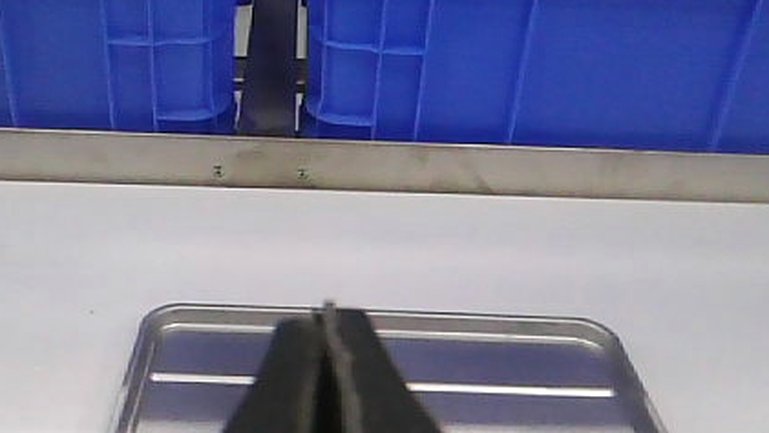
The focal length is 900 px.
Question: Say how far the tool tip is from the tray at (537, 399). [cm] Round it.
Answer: 33 cm

